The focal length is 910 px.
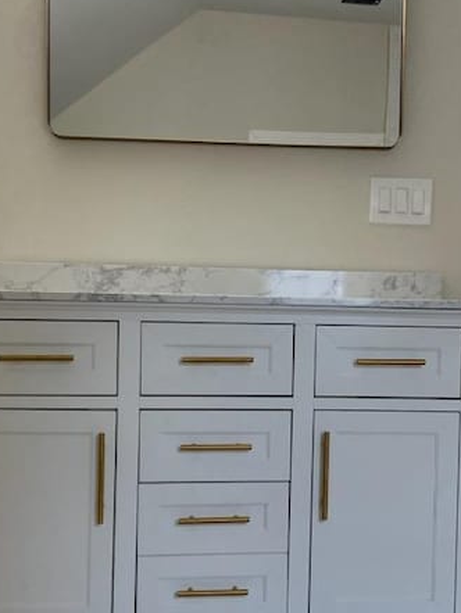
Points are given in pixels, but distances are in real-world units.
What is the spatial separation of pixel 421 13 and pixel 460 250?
60 centimetres

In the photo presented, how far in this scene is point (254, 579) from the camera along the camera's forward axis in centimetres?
185

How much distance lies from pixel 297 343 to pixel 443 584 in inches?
23.6

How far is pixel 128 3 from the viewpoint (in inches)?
87.0

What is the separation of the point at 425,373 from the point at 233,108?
2.70 ft

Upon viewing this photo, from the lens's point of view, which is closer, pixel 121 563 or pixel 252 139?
pixel 121 563

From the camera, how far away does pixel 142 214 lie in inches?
89.4

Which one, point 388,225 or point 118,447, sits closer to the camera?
point 118,447

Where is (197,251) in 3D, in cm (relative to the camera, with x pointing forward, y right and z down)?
(227, -8, -13)

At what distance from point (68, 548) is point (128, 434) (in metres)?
0.26

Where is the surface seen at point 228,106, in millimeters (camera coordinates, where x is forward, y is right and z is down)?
(2236, -3, -485)

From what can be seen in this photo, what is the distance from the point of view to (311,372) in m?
1.86

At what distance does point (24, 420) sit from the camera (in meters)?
1.83

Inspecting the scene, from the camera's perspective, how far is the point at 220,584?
1.85 meters

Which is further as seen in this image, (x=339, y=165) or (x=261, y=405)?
(x=339, y=165)

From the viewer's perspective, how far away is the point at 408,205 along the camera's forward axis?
2.29 metres

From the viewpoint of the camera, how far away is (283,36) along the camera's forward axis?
88.2 inches

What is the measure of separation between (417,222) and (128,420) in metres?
0.93

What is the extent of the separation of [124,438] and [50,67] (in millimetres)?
931

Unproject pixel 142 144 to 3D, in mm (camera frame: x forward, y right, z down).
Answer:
(2262, -213, -393)

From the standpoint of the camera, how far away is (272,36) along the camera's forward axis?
7.35 feet
